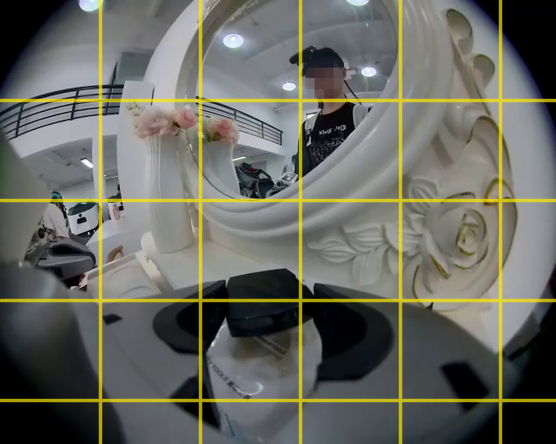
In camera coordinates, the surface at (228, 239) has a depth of 238 mm.
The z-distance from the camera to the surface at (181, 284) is 156 mm.
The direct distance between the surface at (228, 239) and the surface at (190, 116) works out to 243 mm.
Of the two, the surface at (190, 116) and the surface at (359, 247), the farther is the surface at (190, 116).
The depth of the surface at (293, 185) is 124 mm.
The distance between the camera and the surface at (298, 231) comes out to 131 mm.
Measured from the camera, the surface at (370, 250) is 102 mm away.
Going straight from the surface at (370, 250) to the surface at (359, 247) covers 10 mm.
